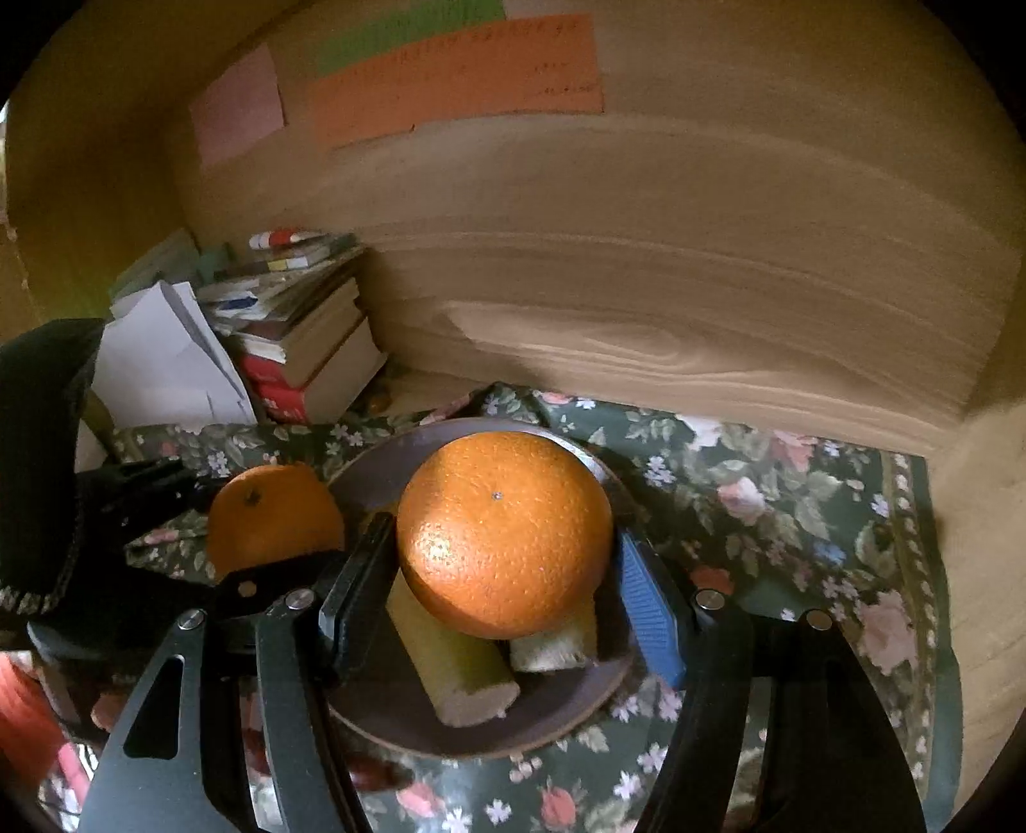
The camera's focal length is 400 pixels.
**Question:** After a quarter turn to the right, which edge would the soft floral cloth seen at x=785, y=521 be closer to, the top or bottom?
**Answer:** bottom

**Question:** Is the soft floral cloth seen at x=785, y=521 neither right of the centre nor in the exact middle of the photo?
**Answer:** no

